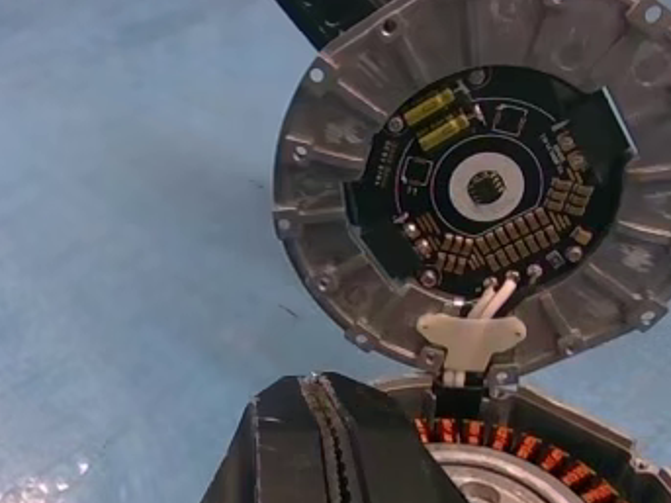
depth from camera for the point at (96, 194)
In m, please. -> 0.335 m
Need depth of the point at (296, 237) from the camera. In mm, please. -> 184 mm
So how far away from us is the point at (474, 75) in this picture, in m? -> 0.171 m
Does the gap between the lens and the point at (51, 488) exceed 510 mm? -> No
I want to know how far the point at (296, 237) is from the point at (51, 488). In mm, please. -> 103 mm
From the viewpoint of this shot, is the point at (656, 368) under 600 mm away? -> Yes
